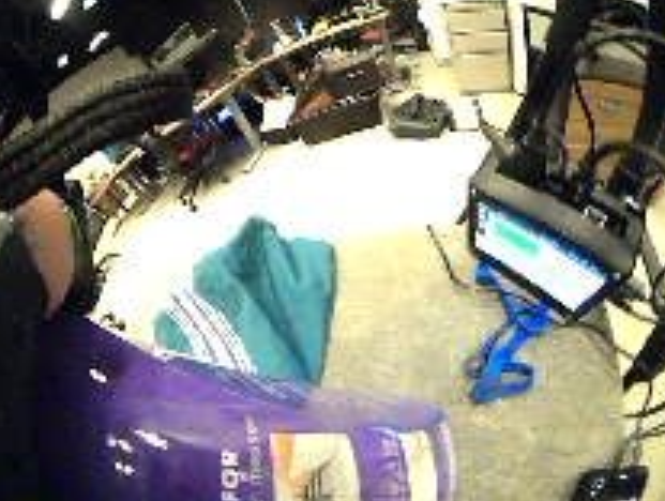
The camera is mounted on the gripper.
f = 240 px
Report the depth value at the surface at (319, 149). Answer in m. 1.551m
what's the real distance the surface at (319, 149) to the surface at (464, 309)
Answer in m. 1.549m
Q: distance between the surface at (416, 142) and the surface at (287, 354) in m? 1.241m
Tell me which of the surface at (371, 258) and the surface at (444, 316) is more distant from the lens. the surface at (371, 258)
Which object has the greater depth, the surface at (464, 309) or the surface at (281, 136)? the surface at (281, 136)
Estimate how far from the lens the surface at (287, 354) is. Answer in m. 0.217m
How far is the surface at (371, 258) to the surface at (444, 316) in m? 0.109m
